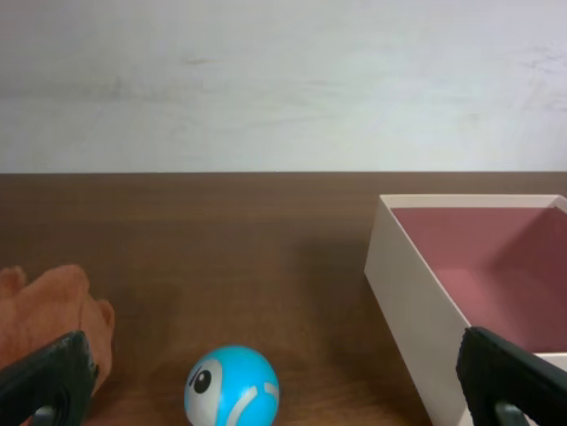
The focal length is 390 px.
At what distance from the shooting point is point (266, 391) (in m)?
0.225

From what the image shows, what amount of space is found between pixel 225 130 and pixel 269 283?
289 mm

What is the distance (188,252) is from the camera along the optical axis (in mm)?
421

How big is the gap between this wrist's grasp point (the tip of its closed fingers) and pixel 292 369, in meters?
0.221

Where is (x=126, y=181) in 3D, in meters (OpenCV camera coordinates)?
(-0.232, -0.046, 0.564)

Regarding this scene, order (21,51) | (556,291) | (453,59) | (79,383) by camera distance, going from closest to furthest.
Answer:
(79,383), (556,291), (21,51), (453,59)

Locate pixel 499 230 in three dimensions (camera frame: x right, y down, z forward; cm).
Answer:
(22.2, 1.8, 39.4)

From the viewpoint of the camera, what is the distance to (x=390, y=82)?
0.583 m

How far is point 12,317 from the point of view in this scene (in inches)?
8.80

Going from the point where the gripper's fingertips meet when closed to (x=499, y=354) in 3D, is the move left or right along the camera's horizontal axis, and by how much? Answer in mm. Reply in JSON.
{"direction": "right", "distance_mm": 47}

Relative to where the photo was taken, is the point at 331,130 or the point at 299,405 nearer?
the point at 299,405

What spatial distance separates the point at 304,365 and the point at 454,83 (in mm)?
505

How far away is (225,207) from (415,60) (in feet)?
1.172

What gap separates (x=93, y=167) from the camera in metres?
0.581

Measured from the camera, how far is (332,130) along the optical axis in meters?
0.608

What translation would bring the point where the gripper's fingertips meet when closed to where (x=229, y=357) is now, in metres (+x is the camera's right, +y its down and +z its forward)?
(-0.031, 0.054, 0.136)

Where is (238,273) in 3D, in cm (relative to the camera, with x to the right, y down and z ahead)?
(-4.7, 6.3, 39.6)

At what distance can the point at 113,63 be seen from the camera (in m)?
0.517

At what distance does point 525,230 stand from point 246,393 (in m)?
0.341

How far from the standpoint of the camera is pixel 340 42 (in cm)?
54.6

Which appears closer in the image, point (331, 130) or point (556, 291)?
point (556, 291)

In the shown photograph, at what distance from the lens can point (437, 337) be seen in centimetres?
25.2

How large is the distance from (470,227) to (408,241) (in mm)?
130

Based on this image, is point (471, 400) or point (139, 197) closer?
point (471, 400)

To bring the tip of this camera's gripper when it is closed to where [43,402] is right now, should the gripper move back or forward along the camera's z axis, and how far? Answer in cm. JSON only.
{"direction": "back", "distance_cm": 2.0}

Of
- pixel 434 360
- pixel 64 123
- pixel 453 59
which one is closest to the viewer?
pixel 434 360

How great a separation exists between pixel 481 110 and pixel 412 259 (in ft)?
1.495
